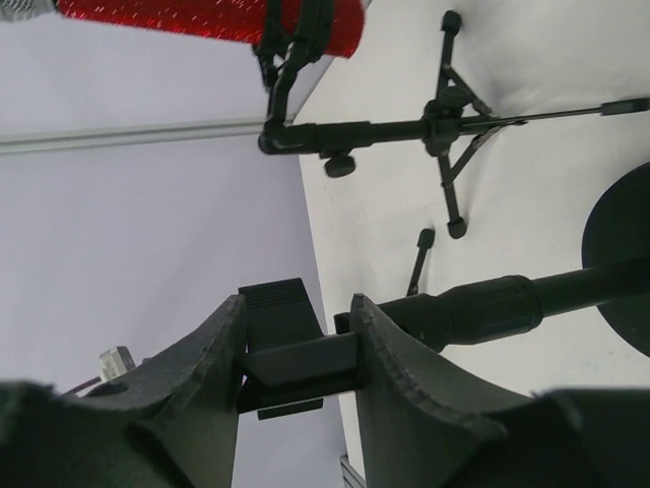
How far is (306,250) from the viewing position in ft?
3.10

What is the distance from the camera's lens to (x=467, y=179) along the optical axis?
40.8cm

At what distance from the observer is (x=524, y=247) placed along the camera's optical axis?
353 mm

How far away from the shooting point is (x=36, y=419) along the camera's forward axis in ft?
0.11

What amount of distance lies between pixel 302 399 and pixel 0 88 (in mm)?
745

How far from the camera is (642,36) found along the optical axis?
9.93 inches

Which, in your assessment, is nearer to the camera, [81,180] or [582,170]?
[582,170]

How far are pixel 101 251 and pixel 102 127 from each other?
0.773 feet

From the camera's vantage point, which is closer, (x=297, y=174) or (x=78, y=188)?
(x=78, y=188)

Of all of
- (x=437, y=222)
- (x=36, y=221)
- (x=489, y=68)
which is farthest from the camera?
(x=36, y=221)

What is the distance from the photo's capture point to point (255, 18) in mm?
267

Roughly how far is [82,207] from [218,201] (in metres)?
0.26

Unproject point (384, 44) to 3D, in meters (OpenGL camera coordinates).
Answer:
(0.068, 0.235, -0.517)

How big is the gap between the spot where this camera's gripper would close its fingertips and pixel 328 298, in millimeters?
705

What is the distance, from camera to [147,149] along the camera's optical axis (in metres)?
0.86

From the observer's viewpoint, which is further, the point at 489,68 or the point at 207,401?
the point at 489,68

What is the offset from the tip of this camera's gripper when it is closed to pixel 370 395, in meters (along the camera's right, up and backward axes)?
(0.021, -0.020, 0.040)

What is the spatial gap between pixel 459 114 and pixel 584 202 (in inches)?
4.11

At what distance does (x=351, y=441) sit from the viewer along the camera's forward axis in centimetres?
84.0

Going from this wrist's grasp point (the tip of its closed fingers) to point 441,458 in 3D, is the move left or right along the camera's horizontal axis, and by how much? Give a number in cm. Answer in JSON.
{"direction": "right", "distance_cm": 2.5}

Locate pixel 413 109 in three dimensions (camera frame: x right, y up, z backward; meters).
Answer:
(0.094, 0.146, -0.477)

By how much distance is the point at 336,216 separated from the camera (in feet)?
2.44

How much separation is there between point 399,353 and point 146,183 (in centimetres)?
86.5

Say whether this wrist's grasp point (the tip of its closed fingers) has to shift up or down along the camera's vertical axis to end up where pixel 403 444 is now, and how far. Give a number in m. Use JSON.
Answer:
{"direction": "down", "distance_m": 0.017}

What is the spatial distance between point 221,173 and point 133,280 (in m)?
0.28

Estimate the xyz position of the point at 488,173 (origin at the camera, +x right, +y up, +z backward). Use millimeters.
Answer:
(138, 61, -381)

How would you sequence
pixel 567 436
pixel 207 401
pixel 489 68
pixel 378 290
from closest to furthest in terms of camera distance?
1. pixel 567 436
2. pixel 207 401
3. pixel 489 68
4. pixel 378 290
